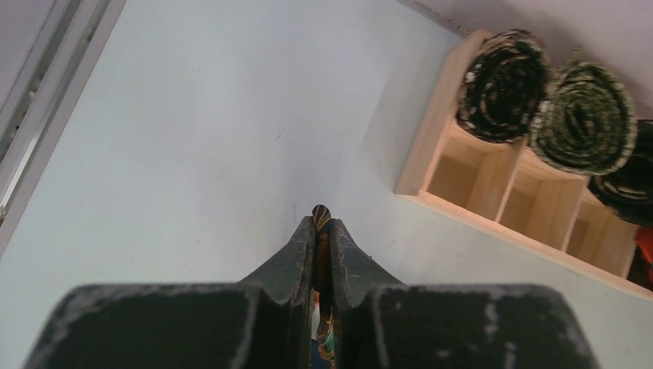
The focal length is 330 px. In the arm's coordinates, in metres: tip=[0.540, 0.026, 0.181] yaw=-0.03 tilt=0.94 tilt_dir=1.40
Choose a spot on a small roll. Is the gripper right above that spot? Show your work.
Small roll: pixel (584, 131)
Spot straight below the gripper: (292, 211)
Offset right in the picture ≈ 0.243 m
Offset up in the picture ≈ 0.068 m
Picture right, in the arm's axes = (cos(yaw), sin(yaw)) = (cos(-0.03), sin(-0.03)) = (1.000, -0.030)
Picture up, in the arm's axes = (-sin(yaw), cos(yaw)) = (0.030, 1.000)
Move = offset right · picture right + offset up · picture up = 0.243 · (1.000, -0.030) + 0.068 · (0.030, 1.000) = (0.245, 0.061) m
Goal = tip + move = (0.540, 0.026) + (0.245, 0.061) = (0.785, 0.087) m
Length of the move = √(0.245² + 0.061²) = 0.252 m
Lined up (within 0.02 m)? 0.252 ≥ 0.02, so no
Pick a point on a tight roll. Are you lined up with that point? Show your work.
Tight roll: pixel (509, 74)
Spot straight below the gripper: (292, 211)
Offset right in the picture ≈ 0.160 m
Offset up in the picture ≈ 0.107 m
Picture right, in the arm's axes = (cos(yaw), sin(yaw)) = (cos(-0.03), sin(-0.03)) = (1.000, -0.030)
Picture up, in the arm's axes = (-sin(yaw), cos(yaw)) = (0.030, 1.000)
Move = offset right · picture right + offset up · picture up = 0.160 · (1.000, -0.030) + 0.107 · (0.030, 1.000) = (0.163, 0.102) m
Goal = tip + move = (0.540, 0.026) + (0.163, 0.102) = (0.703, 0.128) m
Length of the move = √(0.163² + 0.102²) = 0.192 m
Lined up (within 0.02 m)? 0.192 ≥ 0.02, so no
